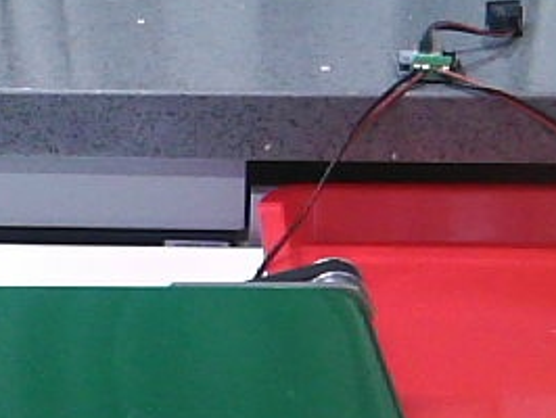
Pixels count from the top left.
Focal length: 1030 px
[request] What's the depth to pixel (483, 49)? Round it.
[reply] About 26 in.
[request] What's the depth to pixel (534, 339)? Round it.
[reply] About 20 in.
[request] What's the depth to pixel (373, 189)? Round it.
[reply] About 23 in.
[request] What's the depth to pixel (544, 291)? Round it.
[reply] About 22 in.
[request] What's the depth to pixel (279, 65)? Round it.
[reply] About 24 in.
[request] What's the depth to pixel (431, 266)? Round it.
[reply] About 23 in.
